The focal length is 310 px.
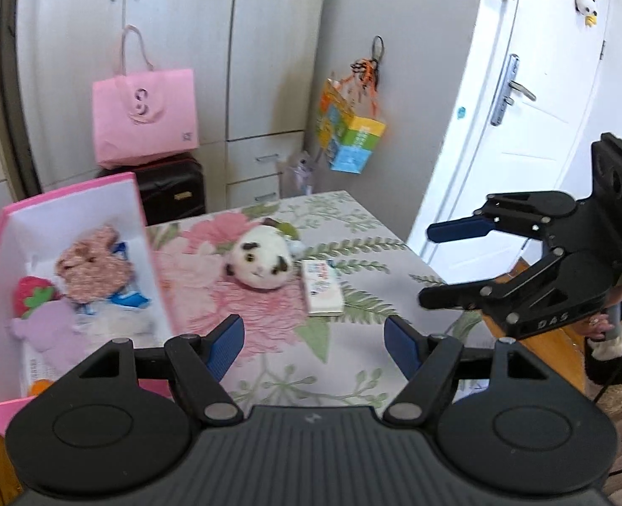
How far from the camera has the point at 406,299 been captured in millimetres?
412

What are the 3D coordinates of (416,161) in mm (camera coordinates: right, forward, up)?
(289, 800, 249)

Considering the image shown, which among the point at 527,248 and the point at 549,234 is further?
the point at 527,248

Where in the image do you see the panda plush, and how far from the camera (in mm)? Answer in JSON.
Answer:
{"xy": [260, 259], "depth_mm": 350}

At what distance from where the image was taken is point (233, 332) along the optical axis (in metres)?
0.13

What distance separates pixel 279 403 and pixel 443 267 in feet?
3.20

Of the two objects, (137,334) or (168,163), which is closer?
(137,334)

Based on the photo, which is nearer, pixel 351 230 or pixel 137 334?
pixel 137 334

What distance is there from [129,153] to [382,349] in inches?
32.32

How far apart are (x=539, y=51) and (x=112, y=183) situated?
1102 mm

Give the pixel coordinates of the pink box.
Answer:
(138, 222)

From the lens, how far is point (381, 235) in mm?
520

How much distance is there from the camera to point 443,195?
838 millimetres

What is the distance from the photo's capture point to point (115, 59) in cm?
66.1

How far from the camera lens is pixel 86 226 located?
353 mm

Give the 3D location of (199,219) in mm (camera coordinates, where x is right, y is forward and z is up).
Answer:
(-178, 478, 52)

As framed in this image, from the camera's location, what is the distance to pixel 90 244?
0.32 metres

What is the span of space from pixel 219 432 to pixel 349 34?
1.16m

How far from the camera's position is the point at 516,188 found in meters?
0.99
